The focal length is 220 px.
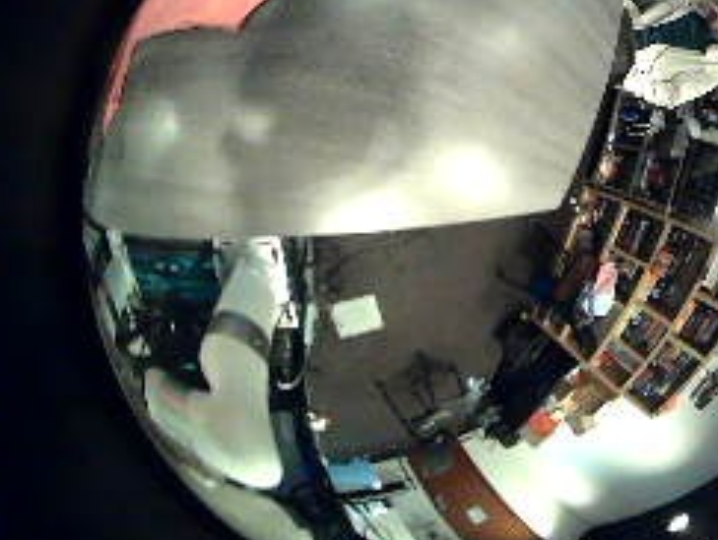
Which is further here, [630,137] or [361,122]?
[630,137]

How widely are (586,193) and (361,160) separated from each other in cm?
196.9

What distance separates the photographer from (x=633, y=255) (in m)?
0.749

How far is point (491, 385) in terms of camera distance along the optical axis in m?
2.202

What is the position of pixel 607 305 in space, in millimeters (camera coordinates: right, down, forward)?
(1333, 331, 749)

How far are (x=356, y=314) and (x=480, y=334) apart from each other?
44.31 inches

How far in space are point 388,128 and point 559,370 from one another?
239.3 centimetres

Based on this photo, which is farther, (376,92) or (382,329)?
(382,329)

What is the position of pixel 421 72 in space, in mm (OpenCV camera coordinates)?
(44, -220, 187)

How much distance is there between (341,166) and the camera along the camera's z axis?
9.96 inches

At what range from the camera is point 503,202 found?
286 mm

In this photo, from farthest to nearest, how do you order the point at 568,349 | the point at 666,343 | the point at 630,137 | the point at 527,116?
the point at 568,349, the point at 630,137, the point at 666,343, the point at 527,116

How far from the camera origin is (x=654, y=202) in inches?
19.44

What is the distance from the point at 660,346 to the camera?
0.551 m

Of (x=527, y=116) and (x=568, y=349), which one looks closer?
(x=527, y=116)

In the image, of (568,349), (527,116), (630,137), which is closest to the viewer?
(527,116)

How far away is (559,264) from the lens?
53.59 inches

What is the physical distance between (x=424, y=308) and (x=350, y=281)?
527mm

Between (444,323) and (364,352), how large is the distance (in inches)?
23.82

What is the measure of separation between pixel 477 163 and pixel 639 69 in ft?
3.103

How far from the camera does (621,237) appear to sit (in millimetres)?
886

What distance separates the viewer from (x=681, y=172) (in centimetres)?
24.8

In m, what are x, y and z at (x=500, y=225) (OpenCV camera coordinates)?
(0.868, -0.257, 1.185)
